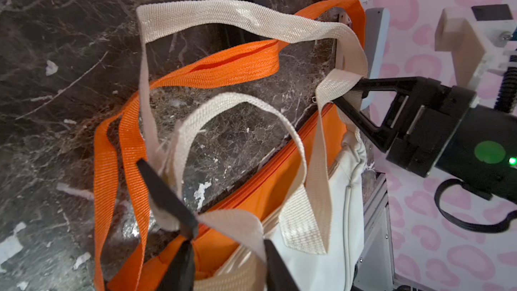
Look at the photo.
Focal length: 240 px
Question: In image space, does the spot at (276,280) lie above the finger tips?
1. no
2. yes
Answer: 1. no

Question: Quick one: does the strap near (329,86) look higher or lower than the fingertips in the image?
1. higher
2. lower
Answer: 1. higher

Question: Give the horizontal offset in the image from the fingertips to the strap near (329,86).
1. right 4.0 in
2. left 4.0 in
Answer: 1. right 4.0 in

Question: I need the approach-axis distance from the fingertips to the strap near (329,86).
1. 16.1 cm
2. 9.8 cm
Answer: 1. 16.1 cm

